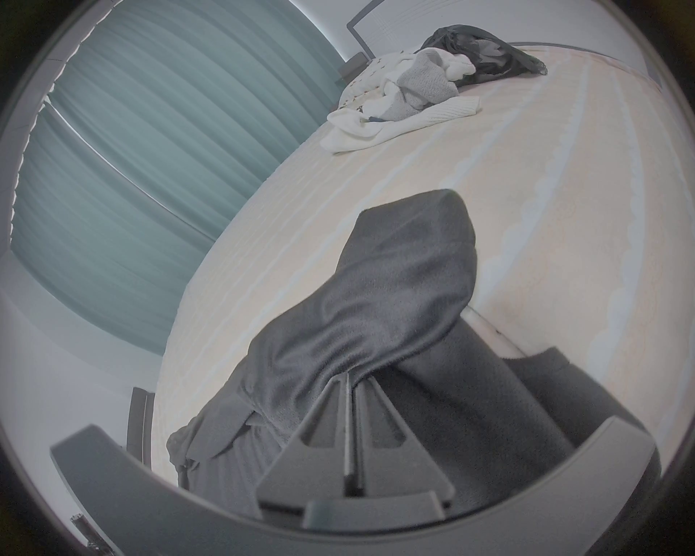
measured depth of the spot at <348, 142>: 30.2 cm
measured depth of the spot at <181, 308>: 78.6 cm
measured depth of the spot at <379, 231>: 13.8 cm
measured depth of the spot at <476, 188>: 12.6 cm
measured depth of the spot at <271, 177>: 83.9 cm
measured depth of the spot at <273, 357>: 12.2 cm
